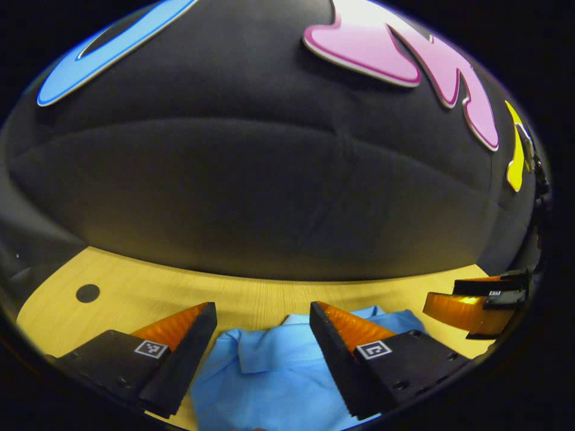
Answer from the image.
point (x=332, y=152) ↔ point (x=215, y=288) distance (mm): 273
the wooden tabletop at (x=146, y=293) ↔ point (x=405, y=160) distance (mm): 401
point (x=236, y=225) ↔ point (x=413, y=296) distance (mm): 354
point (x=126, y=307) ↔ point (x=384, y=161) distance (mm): 398
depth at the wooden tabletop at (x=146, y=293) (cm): 22
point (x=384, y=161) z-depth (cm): 16
